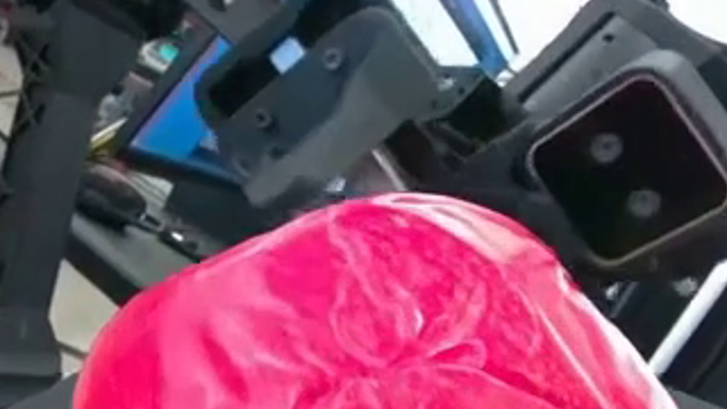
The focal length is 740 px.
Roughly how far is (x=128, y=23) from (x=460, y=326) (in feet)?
1.427

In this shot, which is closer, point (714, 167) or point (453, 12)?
point (714, 167)

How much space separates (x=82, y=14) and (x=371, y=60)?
0.313m

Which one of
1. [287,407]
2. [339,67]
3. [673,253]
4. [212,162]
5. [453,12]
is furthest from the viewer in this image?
[453,12]

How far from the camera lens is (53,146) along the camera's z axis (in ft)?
1.451

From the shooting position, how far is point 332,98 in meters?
0.190

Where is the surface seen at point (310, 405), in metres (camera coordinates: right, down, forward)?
(-0.005, 0.020, 0.071)

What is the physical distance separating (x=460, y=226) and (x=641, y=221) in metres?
0.144

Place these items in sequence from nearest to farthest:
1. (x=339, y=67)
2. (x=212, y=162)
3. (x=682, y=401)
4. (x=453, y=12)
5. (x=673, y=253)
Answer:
(x=682, y=401)
(x=339, y=67)
(x=673, y=253)
(x=212, y=162)
(x=453, y=12)

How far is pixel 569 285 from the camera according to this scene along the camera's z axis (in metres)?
0.086

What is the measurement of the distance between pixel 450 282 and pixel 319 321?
0.58 inches

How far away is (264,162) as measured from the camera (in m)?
0.194

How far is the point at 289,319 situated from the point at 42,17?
16.52 inches

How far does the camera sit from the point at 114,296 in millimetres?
759

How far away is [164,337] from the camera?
7.8 cm

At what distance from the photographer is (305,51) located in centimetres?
21.2

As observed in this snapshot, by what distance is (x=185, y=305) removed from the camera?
0.080 metres

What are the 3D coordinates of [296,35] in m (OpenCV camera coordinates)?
(-0.019, -0.047, 0.209)

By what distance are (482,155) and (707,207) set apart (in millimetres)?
61

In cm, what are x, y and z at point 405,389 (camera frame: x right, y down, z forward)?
(0.4, 1.8, 7.1)

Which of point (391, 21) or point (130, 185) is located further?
point (130, 185)

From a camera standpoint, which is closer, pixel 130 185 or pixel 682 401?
pixel 682 401

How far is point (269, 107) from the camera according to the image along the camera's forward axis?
19.7cm
